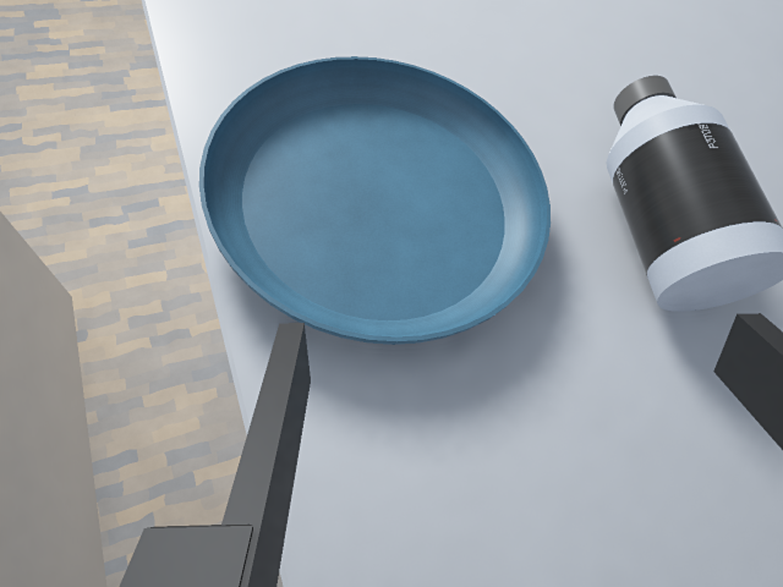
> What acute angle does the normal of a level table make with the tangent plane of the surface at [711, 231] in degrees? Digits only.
49
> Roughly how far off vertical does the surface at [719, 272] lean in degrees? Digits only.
0
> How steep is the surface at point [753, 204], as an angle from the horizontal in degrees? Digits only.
2
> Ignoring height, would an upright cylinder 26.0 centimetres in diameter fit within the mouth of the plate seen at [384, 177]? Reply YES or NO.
NO
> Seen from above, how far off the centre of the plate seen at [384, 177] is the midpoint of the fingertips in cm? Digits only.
11.5
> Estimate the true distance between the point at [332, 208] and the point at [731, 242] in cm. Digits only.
17.7
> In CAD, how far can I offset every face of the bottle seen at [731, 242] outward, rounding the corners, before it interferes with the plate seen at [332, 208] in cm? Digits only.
4.1
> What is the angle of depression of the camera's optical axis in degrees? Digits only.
61
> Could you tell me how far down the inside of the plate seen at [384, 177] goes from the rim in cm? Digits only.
1.7
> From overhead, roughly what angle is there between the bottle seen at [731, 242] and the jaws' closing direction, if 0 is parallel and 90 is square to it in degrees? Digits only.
85
